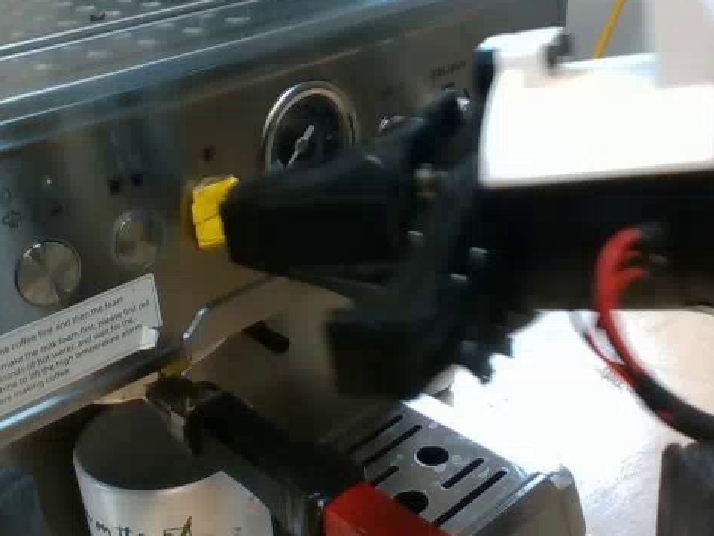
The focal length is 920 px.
Taking 10 centimetres as the threshold, is the white instruction label located at (55, 357) beyond it from the camera? (Y/N)
Answer:
Y.
the depth at the light wooden tabletop located at (588, 402) in cm?
Answer:
66.5 centimetres.
For my depth test, please say which of the surface at (180, 376) and the surface at (160, 334) is the farther object.
Answer:
The surface at (180, 376).
Guess how far the surface at (425, 524) is from the lens. Measure in cm.
Answer:
27.8 centimetres.
Need to know if the surface at (507, 378) is further from the camera than the surface at (60, 79). (Y/N)
Answer:
Y.
Which has the larger distance to the camera, the surface at (684, 523) or the surface at (75, 73)?
Answer:
The surface at (75, 73).
From the light wooden tabletop located at (588, 402), how far is the white instruction label located at (55, 357) in cm?
Answer:
47.2 centimetres.
